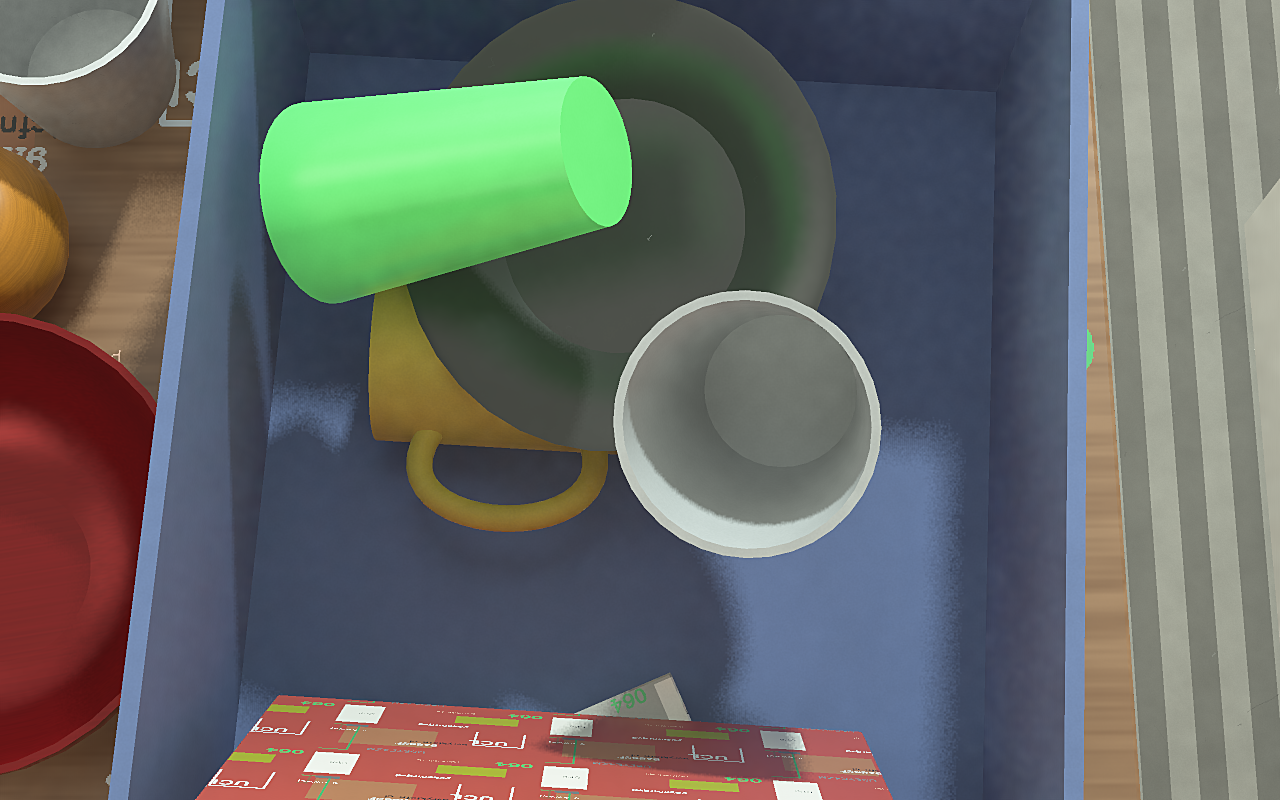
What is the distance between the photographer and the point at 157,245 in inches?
35.96

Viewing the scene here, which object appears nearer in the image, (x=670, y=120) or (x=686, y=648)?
(x=670, y=120)

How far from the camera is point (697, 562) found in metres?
0.88

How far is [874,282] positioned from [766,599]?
0.456ft

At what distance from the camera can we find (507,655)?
865 millimetres

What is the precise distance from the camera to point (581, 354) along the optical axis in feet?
2.67

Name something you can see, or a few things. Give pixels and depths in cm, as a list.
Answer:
- cup (747, 424): 78.1 cm

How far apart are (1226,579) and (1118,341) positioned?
0.20 metres

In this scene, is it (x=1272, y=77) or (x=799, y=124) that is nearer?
(x=799, y=124)

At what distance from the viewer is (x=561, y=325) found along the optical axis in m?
0.82

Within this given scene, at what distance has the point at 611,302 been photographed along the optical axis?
0.81 metres

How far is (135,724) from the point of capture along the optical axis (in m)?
0.69

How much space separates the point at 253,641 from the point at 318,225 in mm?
190

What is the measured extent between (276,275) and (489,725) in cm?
20.9

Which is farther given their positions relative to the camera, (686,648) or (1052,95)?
(686,648)

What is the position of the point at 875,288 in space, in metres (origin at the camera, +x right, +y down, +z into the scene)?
(0.096, -0.045, 0.906)

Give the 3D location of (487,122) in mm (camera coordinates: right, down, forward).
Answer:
(-51, -92, 740)

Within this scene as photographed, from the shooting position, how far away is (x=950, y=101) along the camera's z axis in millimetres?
929
